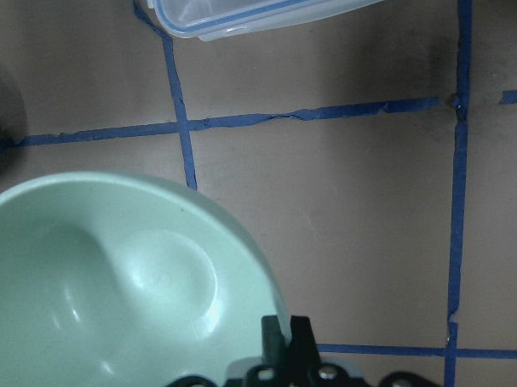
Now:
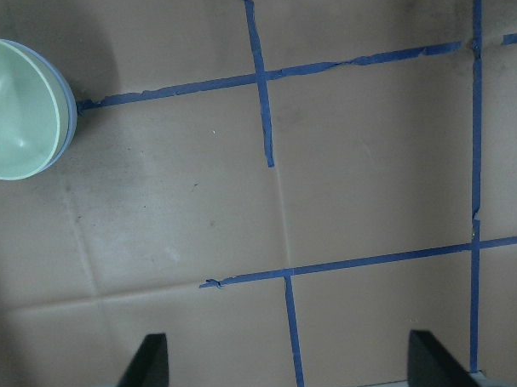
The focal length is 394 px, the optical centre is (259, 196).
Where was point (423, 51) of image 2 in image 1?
[385, 107]
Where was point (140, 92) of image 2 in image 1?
[57, 134]
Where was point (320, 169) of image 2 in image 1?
[253, 237]
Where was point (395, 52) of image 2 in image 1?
[347, 106]
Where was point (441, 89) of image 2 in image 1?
[408, 157]
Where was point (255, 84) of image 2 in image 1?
[177, 134]
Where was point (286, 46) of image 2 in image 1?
[211, 92]
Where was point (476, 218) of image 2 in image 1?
[452, 320]
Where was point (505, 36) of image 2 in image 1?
[505, 93]
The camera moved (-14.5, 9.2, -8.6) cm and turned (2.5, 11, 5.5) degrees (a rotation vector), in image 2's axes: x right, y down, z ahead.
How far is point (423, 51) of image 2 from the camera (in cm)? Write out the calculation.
In image 1: (385, 107)
Lens distortion: small
With the camera's turn undone = (385, 107) rotated by (-2.5, -11, -5.5) degrees = (297, 120)
Disparity in x = 297 - 423 = -126 px
Pixels from centre = 297 - 259 = 38 px
Depth = (focal length × move right - pixels from centre × move ahead) / disparity = (394 × (-14.5) - 38 × (-8.6)) / (-126) = (-5713 - (-326.8)) / (-126) = -5386.2 / (-126) = 42.7 cm
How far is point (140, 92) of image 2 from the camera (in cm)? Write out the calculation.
In image 1: (57, 134)
Lens distortion: small
With the camera's turn undone = (57, 134) rotated by (-2.5, -11, -5.5) degrees = (-54, 171)
Disparity in x = -54 - 140 = -194 px
Pixels from centre = -54 - 259 = -313 px
Depth = (focal length × move right - pixels from centre × move ahead) / disparity = (394 × (-14.5) - (-313) × (-8.6)) / (-194) = (-5713 - 2691.8) / (-194) = -8404.8 / (-194) = 43.3 cm
